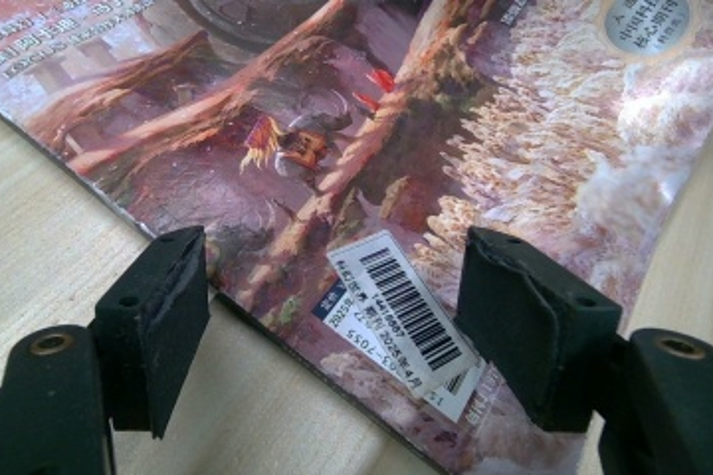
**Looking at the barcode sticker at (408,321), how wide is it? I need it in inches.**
0.7 in.

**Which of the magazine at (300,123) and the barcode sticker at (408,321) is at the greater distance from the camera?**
The magazine.

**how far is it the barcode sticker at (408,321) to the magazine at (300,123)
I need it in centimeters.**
7.1 cm.

